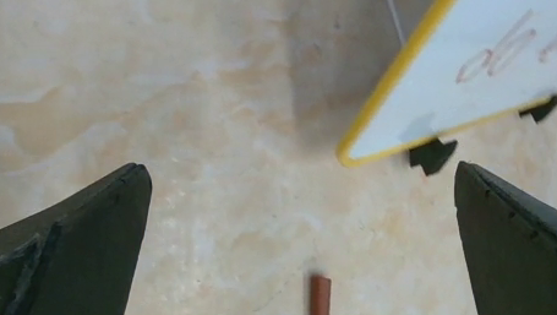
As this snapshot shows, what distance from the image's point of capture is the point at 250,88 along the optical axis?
1.000 ft

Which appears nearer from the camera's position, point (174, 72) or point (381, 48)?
point (174, 72)

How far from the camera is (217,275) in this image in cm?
29.5

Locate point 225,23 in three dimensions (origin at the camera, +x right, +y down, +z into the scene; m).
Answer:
(-0.030, -0.076, 0.296)

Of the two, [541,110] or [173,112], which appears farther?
[541,110]

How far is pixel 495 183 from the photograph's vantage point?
127 millimetres

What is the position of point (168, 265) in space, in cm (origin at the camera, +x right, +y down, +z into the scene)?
(-5.6, 5.5, 28.0)

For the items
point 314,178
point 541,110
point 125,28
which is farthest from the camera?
point 541,110

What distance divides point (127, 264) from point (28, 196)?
5.15 inches

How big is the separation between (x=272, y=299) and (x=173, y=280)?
6.4 cm

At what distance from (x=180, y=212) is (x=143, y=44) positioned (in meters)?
0.089

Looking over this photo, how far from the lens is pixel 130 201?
134mm

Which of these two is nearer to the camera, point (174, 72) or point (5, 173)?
point (5, 173)

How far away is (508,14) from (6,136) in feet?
0.791

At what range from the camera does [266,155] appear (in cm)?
31.2

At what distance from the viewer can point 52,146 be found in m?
0.248

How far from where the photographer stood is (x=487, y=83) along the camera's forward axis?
0.319 m

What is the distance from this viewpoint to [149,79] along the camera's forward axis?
273mm

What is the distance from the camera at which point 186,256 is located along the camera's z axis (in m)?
0.285

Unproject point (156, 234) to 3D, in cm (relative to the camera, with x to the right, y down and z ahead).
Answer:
(-6.2, 3.9, 27.6)

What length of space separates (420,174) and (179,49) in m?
0.201

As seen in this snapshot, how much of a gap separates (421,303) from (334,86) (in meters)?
0.171

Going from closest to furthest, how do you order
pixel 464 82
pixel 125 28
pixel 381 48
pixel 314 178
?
pixel 125 28, pixel 464 82, pixel 314 178, pixel 381 48
